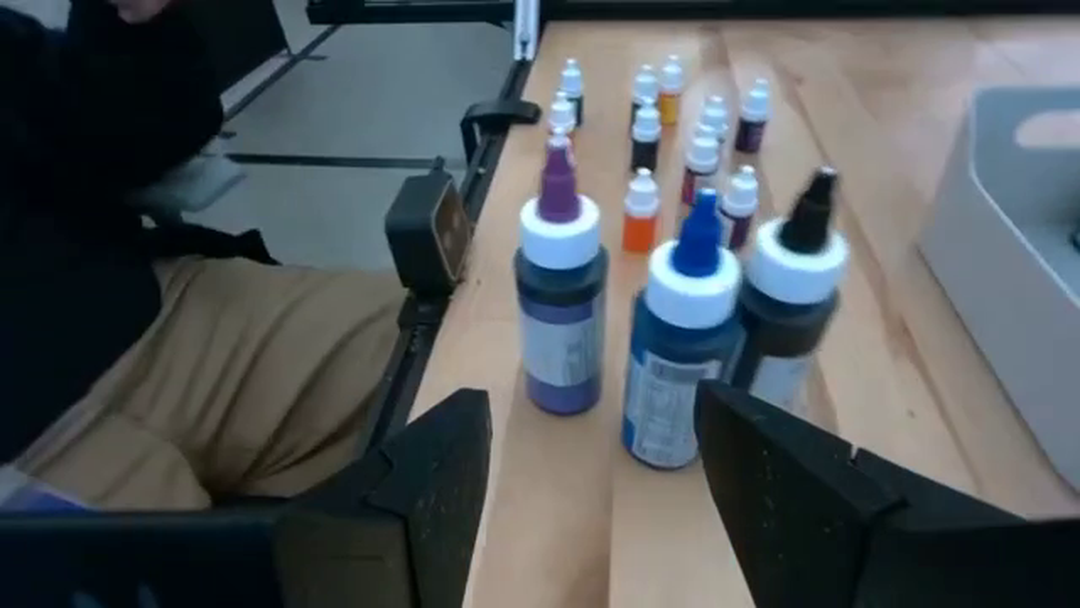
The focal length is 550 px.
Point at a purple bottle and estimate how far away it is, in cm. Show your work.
Location: (561, 259)
Edges: (515, 276), (604, 276)
Span in pixels = 604 - 515 = 89 px
Physical span ~ 3.2 cm
Distance from the camera = focal length * physical span / span in pixels = 550 * 3.2 / 89 = 19.8 cm
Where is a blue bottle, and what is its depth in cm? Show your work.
Location: (687, 331)
Edges: (634, 323), (741, 335)
Span in pixels = sqrt((741 - 634)**2 + (335 - 323)**2) = 108 px
Physical span ~ 3.4 cm
Distance from the camera = focal length * physical span / span in pixels = 550 * 3.4 / 108 = 17.3 cm
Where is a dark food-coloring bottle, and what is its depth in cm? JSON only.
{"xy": [797, 264], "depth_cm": 16.4}
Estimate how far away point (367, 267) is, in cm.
163.0
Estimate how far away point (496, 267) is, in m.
0.316
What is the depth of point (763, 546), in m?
0.081
